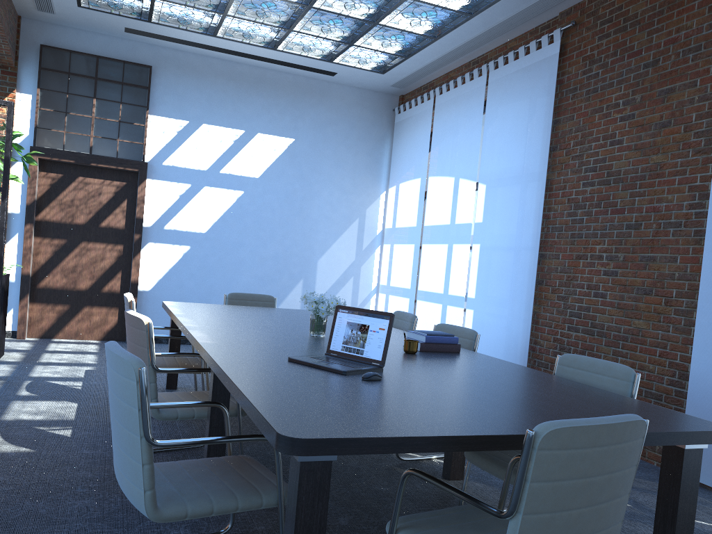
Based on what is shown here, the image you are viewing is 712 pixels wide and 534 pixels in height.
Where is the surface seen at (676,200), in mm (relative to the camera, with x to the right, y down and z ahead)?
(2438, -693, 4691)

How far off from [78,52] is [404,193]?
15.3 feet

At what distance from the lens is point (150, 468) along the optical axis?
2104 millimetres

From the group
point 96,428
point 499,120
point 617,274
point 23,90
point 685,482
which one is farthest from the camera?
point 23,90

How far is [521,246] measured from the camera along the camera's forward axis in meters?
6.30

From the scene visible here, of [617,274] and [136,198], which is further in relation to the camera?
[136,198]

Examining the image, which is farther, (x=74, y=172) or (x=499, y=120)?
(x=74, y=172)

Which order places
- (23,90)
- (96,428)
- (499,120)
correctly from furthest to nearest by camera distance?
1. (23,90)
2. (499,120)
3. (96,428)

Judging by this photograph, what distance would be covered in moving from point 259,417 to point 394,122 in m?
8.25

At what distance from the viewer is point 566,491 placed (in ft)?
5.75

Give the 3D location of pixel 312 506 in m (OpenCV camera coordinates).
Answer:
(-0.13, 0.63, 1.82)

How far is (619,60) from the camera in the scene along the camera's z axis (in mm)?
5332

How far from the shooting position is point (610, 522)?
192cm

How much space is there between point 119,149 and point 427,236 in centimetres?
422

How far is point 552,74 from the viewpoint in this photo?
6.04 metres

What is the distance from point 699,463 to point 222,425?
7.47 ft

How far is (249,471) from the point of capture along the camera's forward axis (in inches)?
102

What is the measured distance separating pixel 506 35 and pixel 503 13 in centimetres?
56

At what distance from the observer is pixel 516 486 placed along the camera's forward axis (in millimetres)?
1690

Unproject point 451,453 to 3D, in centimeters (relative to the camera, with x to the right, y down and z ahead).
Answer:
(61, 103, 392)

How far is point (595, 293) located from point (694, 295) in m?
0.99

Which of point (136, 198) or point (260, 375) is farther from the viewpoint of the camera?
point (136, 198)

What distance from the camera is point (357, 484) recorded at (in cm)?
369
